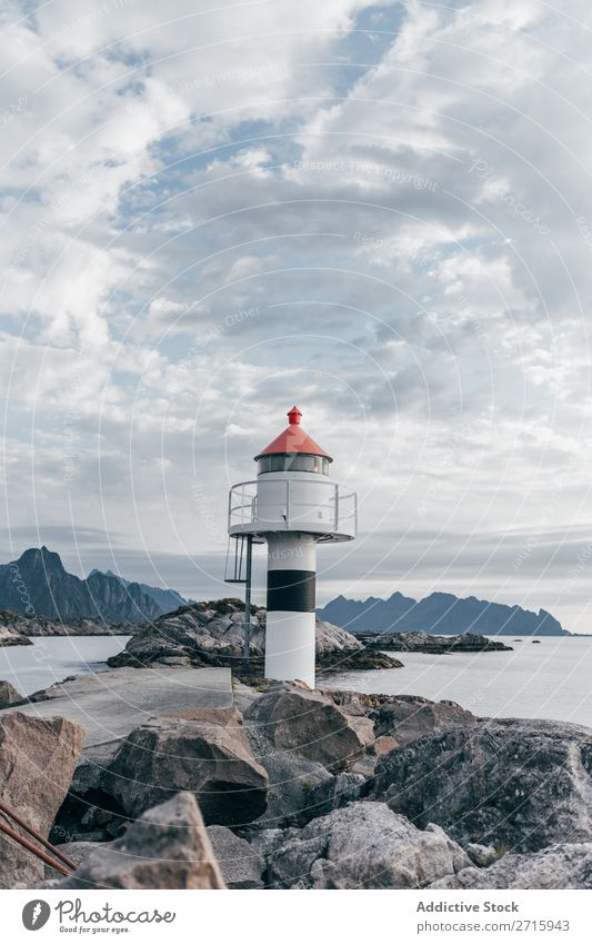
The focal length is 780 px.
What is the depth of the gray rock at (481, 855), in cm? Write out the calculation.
Opposite edges: (466, 853), (499, 853)
Actual span ≈ 27.9 cm
Apparent span = 499 − 466 = 33 px
Depth = focal length × actual span ÷ apparent span = 780 × 27.9 ÷ 33 = 659.5 cm
